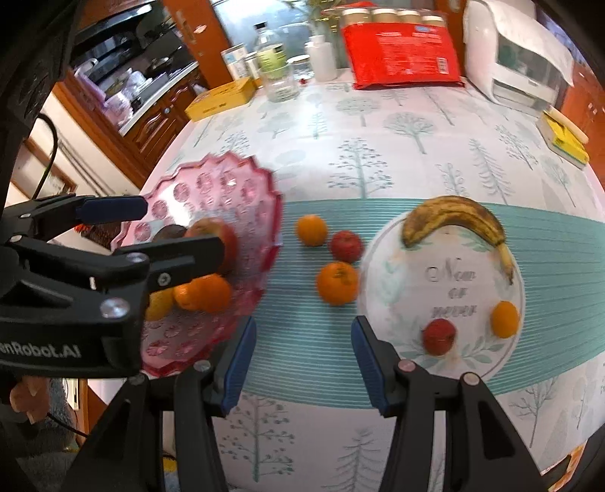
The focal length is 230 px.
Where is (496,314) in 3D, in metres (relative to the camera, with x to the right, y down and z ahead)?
(0.188, 0.052, 0.163)

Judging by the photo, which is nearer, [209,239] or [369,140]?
[209,239]

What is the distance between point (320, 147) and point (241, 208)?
0.16 m

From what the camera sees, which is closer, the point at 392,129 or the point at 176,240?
the point at 176,240

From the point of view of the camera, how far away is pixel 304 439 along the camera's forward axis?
0.17 m

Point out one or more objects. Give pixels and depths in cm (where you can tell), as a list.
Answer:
- striped mat [548, 235]
- red fruit [346, 246]: 22.1 cm
- banana [454, 218]: 20.8 cm
- orange [337, 283]: 19.9 cm

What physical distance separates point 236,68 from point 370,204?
0.60 m

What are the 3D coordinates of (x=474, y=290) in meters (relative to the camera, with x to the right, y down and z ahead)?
(0.179, 0.031, 0.192)

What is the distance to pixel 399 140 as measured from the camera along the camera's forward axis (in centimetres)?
30.3

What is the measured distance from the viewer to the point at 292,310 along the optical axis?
9.14 inches

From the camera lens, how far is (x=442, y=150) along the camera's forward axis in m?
0.28

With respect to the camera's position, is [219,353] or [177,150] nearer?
[219,353]

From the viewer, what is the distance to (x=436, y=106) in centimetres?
32.9

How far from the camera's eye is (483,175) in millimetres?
244

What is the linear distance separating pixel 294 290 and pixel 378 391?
174 millimetres

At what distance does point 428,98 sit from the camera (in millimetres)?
345

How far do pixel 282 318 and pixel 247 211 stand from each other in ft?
0.42

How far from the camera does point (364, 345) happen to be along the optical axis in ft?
0.30
